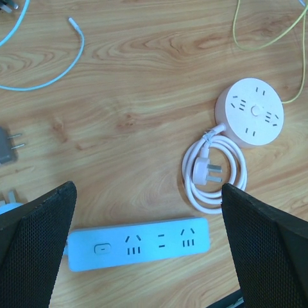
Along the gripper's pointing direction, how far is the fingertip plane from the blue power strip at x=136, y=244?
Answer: 0.030 m
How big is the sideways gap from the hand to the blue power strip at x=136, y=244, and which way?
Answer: Left by 0.015 m
